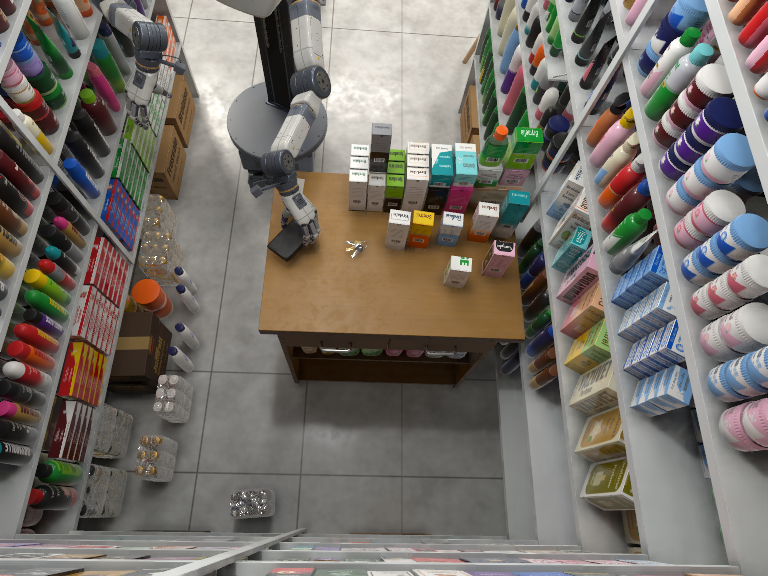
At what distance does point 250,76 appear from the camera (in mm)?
2866

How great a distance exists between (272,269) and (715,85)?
46.48 inches

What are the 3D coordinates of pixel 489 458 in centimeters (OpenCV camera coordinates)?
(42.9, 69.4, 218.0)

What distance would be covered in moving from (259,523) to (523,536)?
0.975m

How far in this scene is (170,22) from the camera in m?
2.358

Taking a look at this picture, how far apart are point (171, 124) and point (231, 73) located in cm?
56.0

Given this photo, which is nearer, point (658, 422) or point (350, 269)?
point (658, 422)

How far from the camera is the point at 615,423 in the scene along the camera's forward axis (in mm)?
1115

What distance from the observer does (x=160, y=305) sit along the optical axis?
7.218ft

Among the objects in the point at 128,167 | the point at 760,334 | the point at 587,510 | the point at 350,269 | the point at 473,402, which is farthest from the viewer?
the point at 473,402

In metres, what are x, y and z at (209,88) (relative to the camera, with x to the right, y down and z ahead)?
(-0.916, -1.048, 2.815)

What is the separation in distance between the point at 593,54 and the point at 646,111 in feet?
1.539

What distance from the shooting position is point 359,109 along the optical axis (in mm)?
2831

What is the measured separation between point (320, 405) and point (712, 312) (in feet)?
5.419

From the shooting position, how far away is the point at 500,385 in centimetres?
189.2

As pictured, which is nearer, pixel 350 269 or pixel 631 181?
pixel 631 181

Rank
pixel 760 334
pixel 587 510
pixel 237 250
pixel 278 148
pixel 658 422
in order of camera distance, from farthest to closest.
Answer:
pixel 237 250 → pixel 278 148 → pixel 587 510 → pixel 658 422 → pixel 760 334

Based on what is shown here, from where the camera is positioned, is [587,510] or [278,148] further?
[278,148]

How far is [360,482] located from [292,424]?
14.04 inches

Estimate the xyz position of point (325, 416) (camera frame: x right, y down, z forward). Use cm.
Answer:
(-24.0, 52.7, 219.9)

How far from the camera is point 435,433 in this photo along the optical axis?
220.4 cm

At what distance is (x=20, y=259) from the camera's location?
53.22 inches

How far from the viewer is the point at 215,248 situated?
8.067 feet
